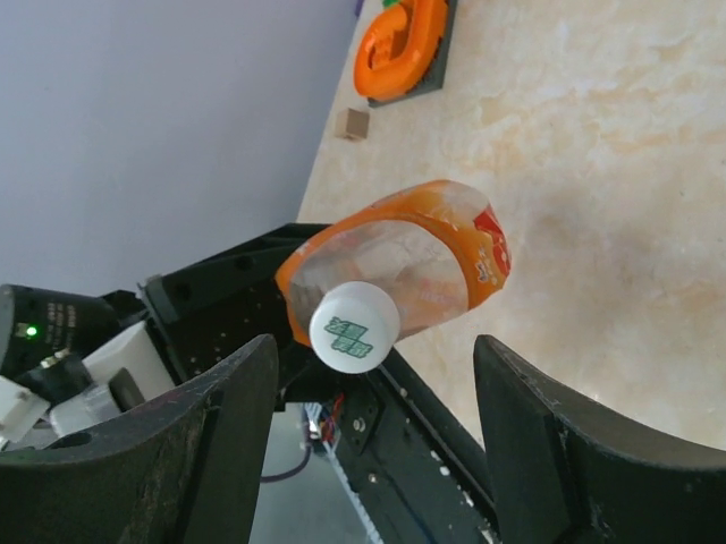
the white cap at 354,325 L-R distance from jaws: left by 0.3 inches
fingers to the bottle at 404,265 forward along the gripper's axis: 2.1 inches
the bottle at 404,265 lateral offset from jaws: right by 0.4 inches
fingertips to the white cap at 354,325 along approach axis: 0.6 inches
